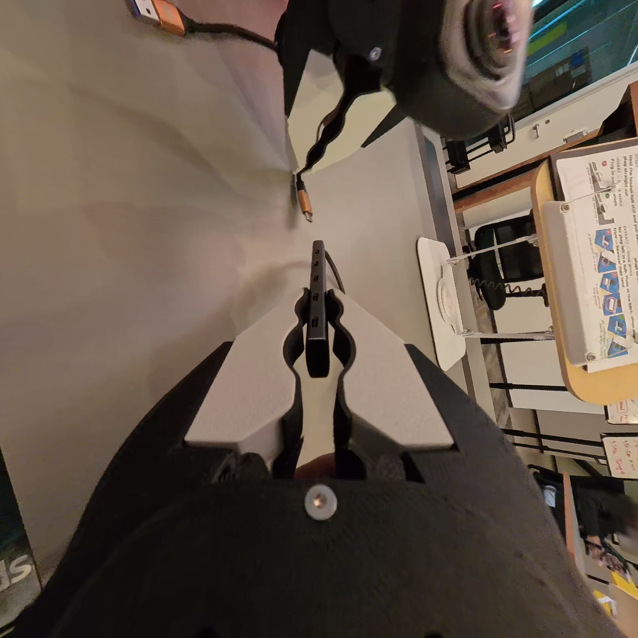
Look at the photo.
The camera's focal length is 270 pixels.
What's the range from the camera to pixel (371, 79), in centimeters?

16.6cm

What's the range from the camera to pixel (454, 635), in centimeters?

3.6cm

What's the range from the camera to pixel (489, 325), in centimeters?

407.7cm

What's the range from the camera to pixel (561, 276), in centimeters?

34.4cm

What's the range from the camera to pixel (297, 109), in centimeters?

17.3cm

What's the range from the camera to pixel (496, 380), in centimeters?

393.5cm

